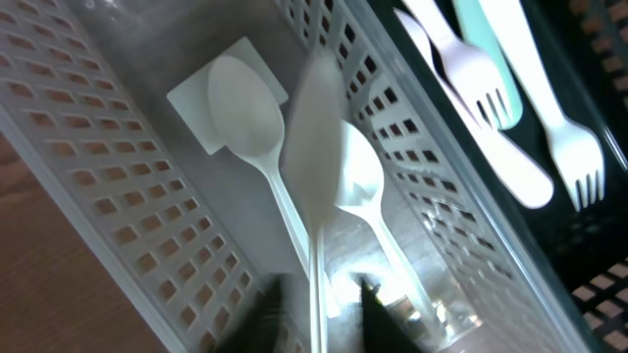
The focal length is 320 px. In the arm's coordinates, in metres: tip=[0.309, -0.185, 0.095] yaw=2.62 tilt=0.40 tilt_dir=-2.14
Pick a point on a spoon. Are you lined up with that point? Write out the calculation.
Spoon: at (360, 187)
Where the gripper would land: (311, 222)
Gap right in the picture: about 0.029 m
Gap up in the picture: about 0.022 m
Picture right, in the arm's axes = (cos(yaw), sin(yaw)) = (cos(2.62), sin(2.62)) = (-0.867, 0.498)
Picture up, in the arm's axes = (-sin(yaw), cos(yaw)) = (-0.498, -0.867)
Move = gap right * picture right + gap up * picture up = 0.029 * (-0.867, 0.498) + 0.022 * (-0.498, -0.867) = (-0.036, -0.005) m
Goal = tip + move = (0.309, -0.185) + (-0.036, -0.005) = (0.273, -0.190) m
Distance to move = sqrt((-0.036)^2 + (-0.005)^2) = 0.036 m
Lined up (within 0.02 m)? 0.036 >= 0.02, so no
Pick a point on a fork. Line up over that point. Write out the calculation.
Fork: at (469, 68)
Where the gripper would land: (311, 222)
Gap right in the picture: about 0.088 m
Gap up in the picture: about 0.092 m
Picture right, in the arm's axes = (cos(yaw), sin(yaw)) = (cos(2.62), sin(2.62)) = (-0.867, 0.498)
Picture up, in the arm's axes = (-sin(yaw), cos(yaw)) = (-0.498, -0.867)
Move = gap right * picture right + gap up * picture up = 0.088 * (-0.867, 0.498) + 0.092 * (-0.498, -0.867) = (-0.122, -0.036) m
Goal = tip + move = (0.309, -0.185) + (-0.122, -0.036) = (0.187, -0.221) m
Distance to move = sqrt((-0.122)^2 + (-0.036)^2) = 0.127 m
Already lined up (within 0.02 m)? 0.127 >= 0.02, so no
